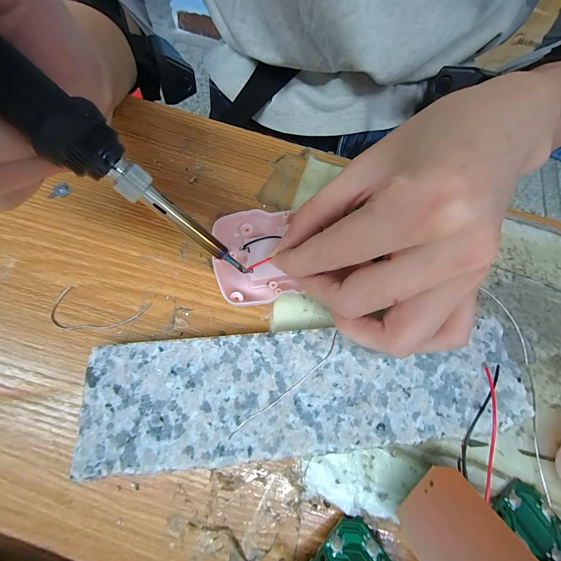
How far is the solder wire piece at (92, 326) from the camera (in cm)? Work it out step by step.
Edge pixels: (55, 302), (137, 318)
Actual size ~ 4.7 cm
Apparent size = sqrt((137 - 55)**2 + (318 - 302)**2) = 84 px
Focal length ~ 250 px
Distance from the camera = focal length * actual size / apparent size = 250 * 4.7 / 84 = 14.0 cm
